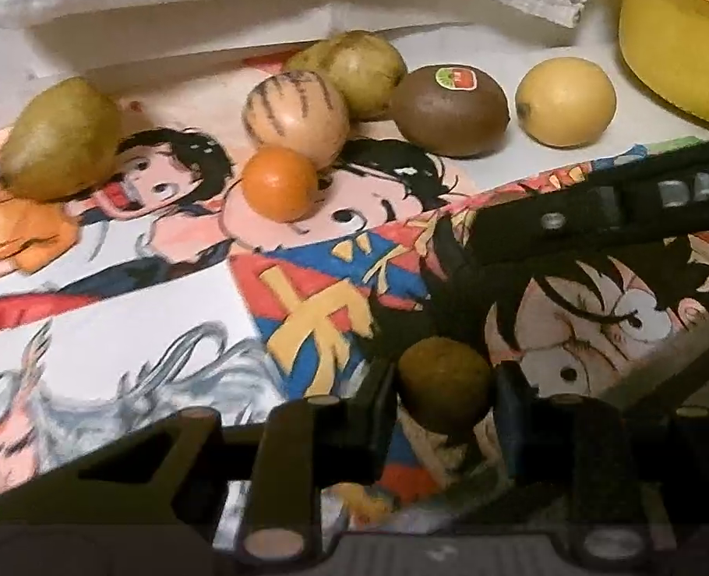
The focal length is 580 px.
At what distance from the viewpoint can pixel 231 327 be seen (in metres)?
0.221

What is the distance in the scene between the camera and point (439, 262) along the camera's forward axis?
0.253 meters

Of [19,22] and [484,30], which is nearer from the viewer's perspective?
[19,22]

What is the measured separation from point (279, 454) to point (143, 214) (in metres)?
0.211

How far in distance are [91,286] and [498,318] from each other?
174 millimetres

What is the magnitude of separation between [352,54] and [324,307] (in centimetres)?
15.2

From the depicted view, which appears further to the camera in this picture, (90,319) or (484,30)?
(484,30)

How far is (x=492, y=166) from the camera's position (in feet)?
1.015

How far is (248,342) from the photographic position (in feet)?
0.710

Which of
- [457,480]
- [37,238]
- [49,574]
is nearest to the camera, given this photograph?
[49,574]

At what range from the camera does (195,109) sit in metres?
0.326

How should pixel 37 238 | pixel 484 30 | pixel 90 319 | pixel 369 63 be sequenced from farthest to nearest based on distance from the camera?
pixel 484 30
pixel 369 63
pixel 37 238
pixel 90 319

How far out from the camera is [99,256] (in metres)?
0.247

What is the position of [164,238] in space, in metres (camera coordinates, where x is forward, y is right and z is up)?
(0.258, -0.089, 0.021)

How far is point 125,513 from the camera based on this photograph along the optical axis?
0.067 m

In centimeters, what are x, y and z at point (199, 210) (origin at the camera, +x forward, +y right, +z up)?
(27.4, -7.7, 3.7)

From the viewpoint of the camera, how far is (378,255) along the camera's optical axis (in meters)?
0.254

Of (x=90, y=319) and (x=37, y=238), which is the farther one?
(x=37, y=238)

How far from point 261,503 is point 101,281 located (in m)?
0.193

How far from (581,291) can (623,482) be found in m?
0.183

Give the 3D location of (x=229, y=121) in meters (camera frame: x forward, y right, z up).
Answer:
(0.325, -0.076, 0.096)

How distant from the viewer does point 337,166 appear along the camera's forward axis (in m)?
0.302

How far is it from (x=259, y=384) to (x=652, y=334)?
164 millimetres
